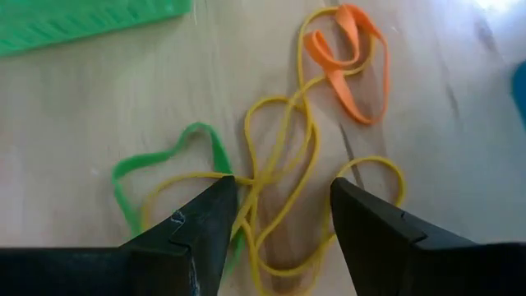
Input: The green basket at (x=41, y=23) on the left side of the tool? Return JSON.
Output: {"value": true}
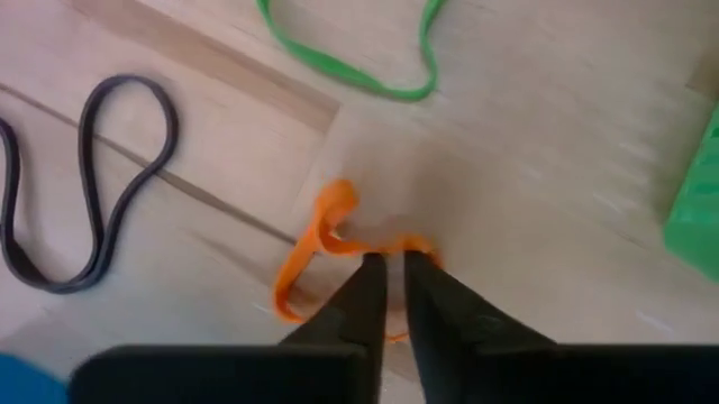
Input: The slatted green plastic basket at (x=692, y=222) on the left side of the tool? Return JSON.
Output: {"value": false}
